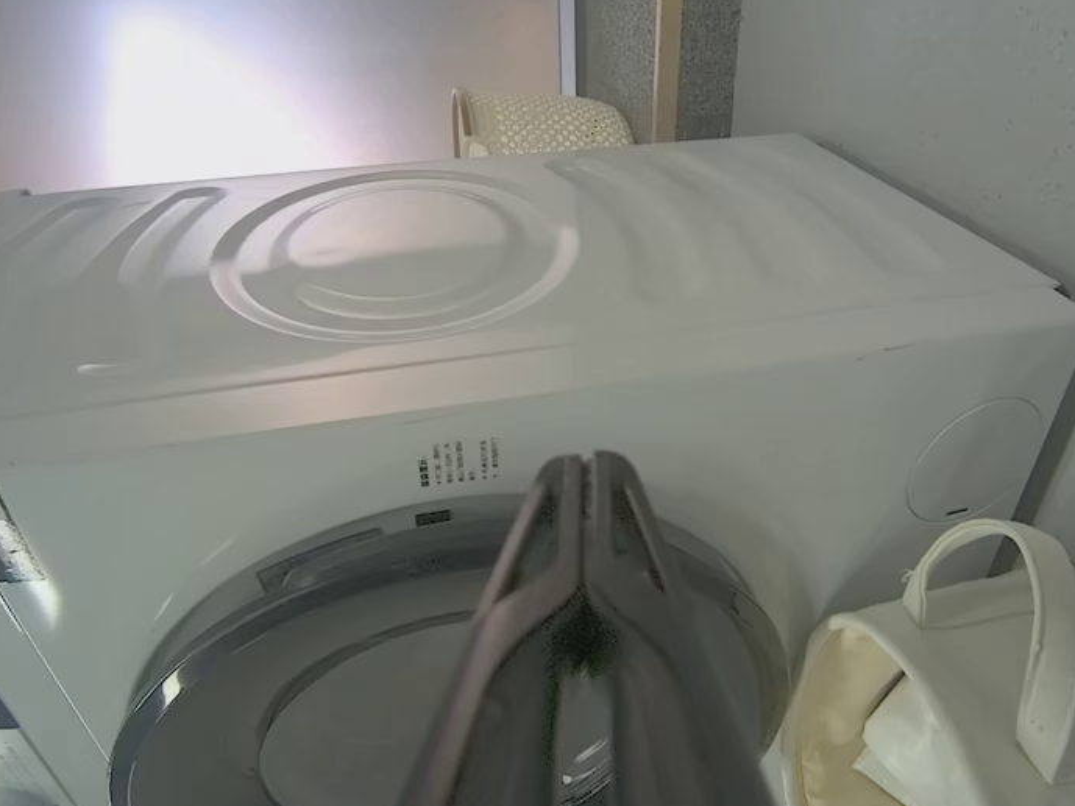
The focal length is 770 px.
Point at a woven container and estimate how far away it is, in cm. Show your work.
Pixel: (537, 122)
Edges: (453, 123), (627, 123)
Size in the image = 627 - 453 = 174 px
Physical size ~ 21.6 cm
Distance = focal length * physical size / size in the image = 770 * 21.6 / 174 = 95.6 cm
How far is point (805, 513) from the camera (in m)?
0.497
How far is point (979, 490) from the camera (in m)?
0.525
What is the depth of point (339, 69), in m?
1.110
